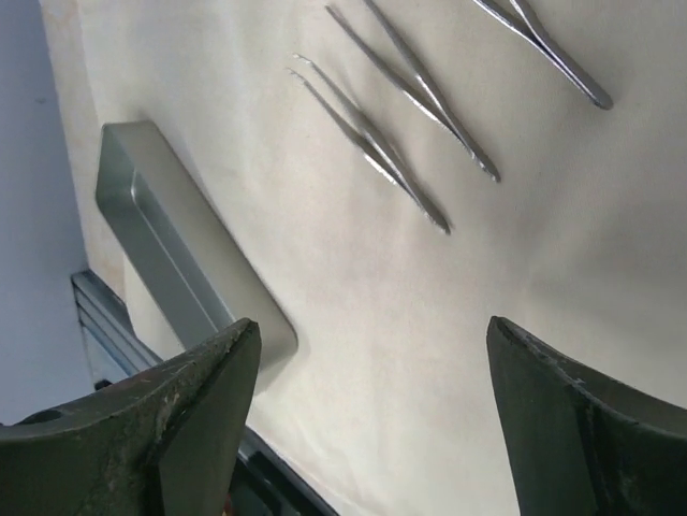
range to the tweezers at <434, 106> from gripper tips: 86 millimeters
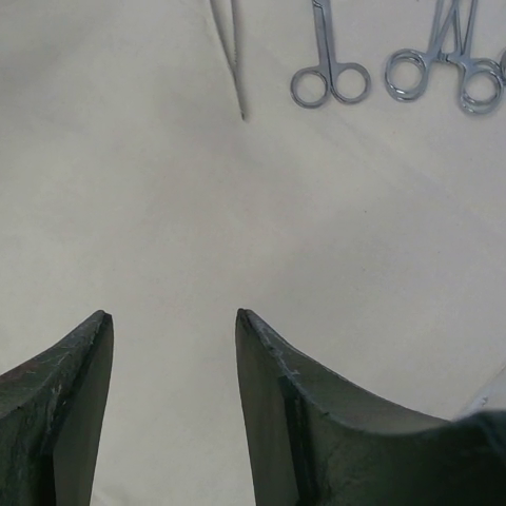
range to the cloth at <401, 224> from gripper tips: 216 millimeters
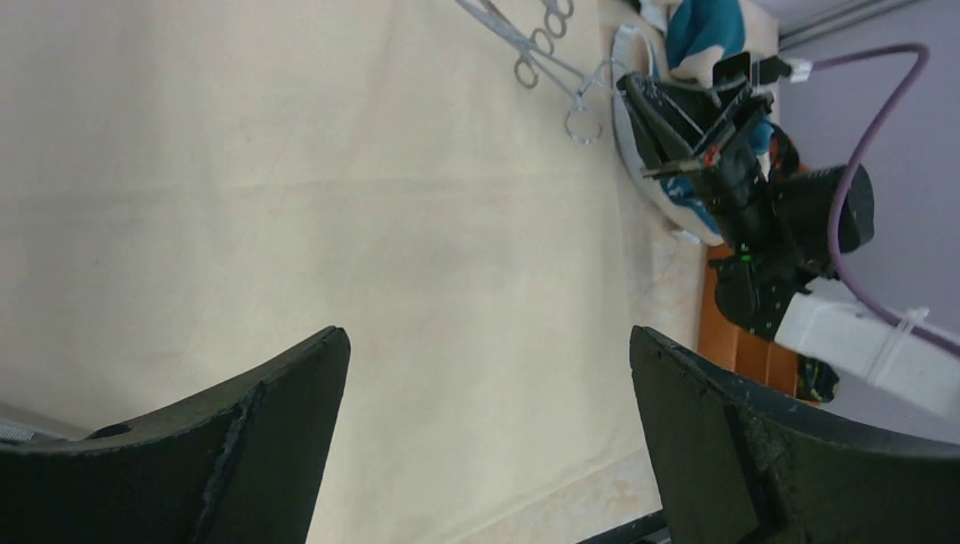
range to the scissors at <534, 57> from gripper tips: 401 millimeters
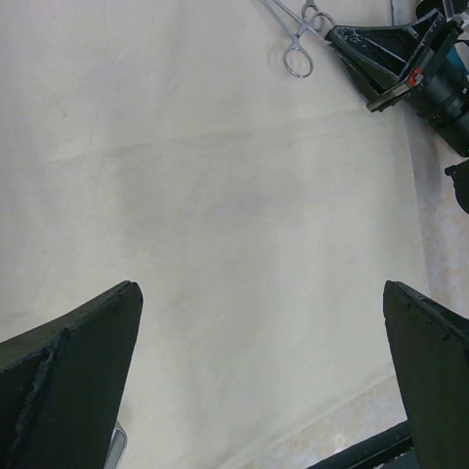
range to the scissors at <313, 19> from gripper tips: 366 millimeters
